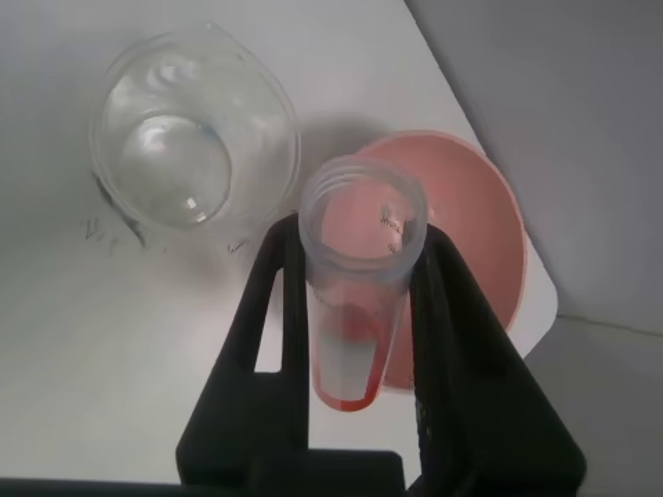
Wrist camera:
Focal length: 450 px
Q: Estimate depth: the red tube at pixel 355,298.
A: 4.5 inches
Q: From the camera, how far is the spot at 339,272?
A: 4.2 inches
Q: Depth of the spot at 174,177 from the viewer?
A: 10.5 inches
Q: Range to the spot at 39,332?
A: 9.4 inches
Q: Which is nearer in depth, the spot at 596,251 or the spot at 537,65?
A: the spot at 537,65
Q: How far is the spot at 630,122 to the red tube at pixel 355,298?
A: 9.7 inches
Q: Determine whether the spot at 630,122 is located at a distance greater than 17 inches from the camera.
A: no
